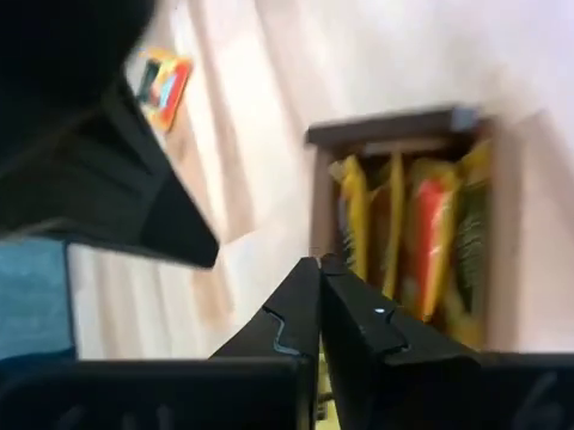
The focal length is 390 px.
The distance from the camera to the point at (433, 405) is 4 centimetres.
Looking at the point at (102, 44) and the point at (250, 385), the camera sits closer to the point at (250, 385).
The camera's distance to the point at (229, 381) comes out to 3 centimetres.
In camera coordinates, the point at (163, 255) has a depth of 12 centimetres.
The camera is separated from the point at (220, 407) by 3 centimetres.
